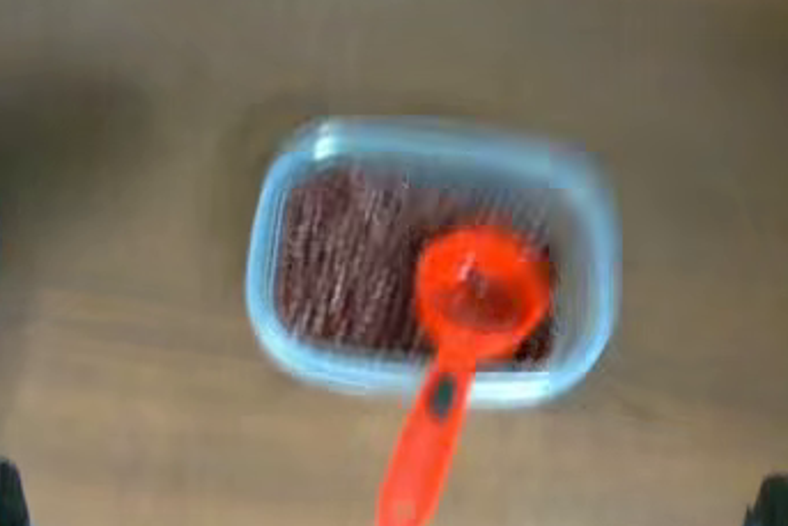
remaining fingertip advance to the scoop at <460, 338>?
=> The scoop at <460, 338> is 21.5 centimeters ahead.
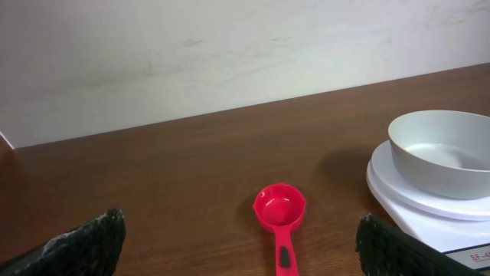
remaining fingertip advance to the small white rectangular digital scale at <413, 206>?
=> The small white rectangular digital scale at <413, 206> is 13.1 centimeters ahead.
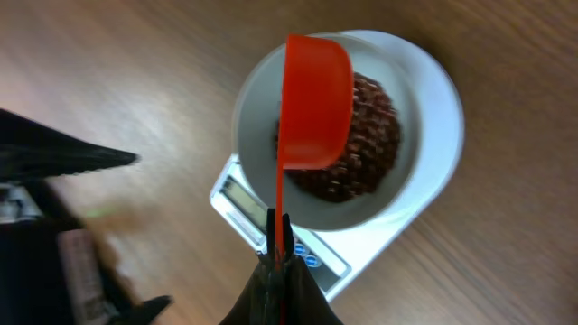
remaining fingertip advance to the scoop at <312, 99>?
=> The scoop at <312, 99> is 1.4 centimeters ahead.
